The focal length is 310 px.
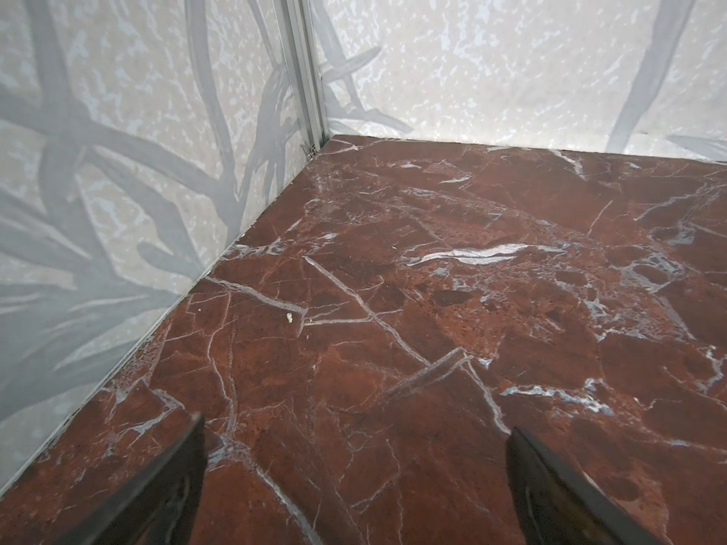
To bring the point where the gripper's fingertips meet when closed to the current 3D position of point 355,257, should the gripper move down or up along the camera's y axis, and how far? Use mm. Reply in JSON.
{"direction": "up", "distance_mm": 62}

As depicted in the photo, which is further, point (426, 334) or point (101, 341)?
point (101, 341)

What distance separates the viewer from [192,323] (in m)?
0.236

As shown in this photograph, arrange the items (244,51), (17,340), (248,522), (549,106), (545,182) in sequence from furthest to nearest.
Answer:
(549,106)
(244,51)
(545,182)
(17,340)
(248,522)

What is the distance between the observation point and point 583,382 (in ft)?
0.592

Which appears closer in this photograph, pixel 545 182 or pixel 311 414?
pixel 311 414

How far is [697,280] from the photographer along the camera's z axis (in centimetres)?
22.0

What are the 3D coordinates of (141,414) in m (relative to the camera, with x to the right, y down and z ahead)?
(-0.141, 0.084, 0.190)

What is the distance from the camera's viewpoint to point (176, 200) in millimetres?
300

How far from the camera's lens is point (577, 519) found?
0.066m

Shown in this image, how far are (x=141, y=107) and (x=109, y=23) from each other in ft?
0.176

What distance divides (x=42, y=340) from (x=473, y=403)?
0.305 metres

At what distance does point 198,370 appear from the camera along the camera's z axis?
20.8cm

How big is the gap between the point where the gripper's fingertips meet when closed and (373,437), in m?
0.084

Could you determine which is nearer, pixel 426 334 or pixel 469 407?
pixel 469 407

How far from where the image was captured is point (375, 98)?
0.427 metres

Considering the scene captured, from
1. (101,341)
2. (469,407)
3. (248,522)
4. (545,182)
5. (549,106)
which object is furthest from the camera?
(549,106)

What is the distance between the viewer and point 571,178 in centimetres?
31.5

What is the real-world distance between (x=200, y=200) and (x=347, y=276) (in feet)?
0.632

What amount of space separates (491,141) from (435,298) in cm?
27.7

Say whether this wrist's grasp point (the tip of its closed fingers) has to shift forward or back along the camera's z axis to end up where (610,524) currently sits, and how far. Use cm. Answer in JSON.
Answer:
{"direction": "back", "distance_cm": 3.4}

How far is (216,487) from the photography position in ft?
0.528

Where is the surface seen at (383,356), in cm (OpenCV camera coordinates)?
(1.3, 5.2, 20.3)

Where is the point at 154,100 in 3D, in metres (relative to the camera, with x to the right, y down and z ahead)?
(-0.183, -0.141, 0.263)

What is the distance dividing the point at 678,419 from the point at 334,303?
0.676ft

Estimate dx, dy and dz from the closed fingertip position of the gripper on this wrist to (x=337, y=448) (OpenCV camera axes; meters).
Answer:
(-0.011, 0.040, 0.074)

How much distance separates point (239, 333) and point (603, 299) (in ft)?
0.854
